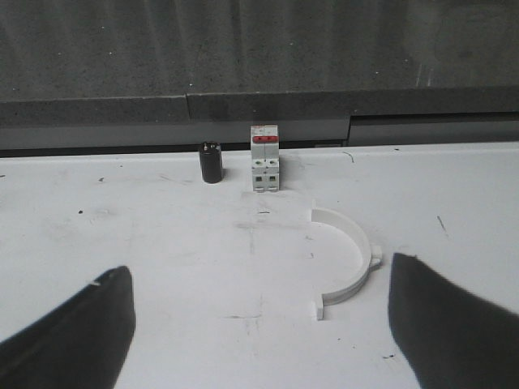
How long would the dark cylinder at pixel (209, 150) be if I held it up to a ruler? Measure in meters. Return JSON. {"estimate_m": 0.057}
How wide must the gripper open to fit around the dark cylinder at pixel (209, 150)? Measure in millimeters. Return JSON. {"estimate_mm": 27}
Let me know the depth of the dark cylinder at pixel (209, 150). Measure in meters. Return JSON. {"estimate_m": 0.511}
